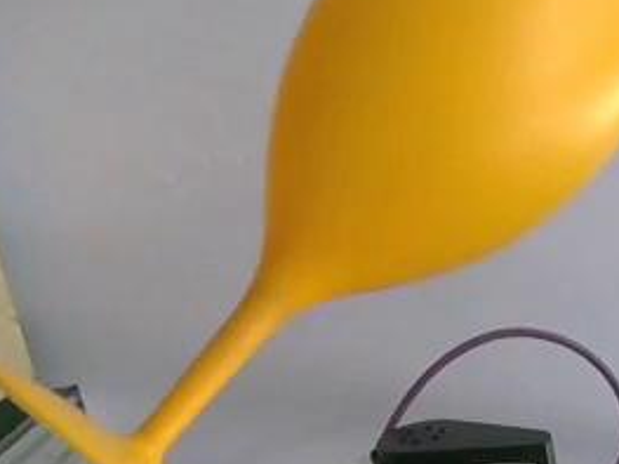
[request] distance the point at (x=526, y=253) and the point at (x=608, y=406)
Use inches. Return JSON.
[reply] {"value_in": 6.4}
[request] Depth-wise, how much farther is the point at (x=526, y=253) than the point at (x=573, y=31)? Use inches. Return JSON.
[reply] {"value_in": 23.8}
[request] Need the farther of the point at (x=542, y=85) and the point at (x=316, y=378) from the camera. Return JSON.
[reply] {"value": "point at (x=316, y=378)"}
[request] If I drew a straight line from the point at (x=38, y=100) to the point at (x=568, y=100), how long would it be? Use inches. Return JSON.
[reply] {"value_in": 29.4}
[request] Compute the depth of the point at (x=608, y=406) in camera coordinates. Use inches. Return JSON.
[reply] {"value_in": 31.8}
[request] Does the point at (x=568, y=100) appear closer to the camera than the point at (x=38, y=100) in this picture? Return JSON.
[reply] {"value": true}
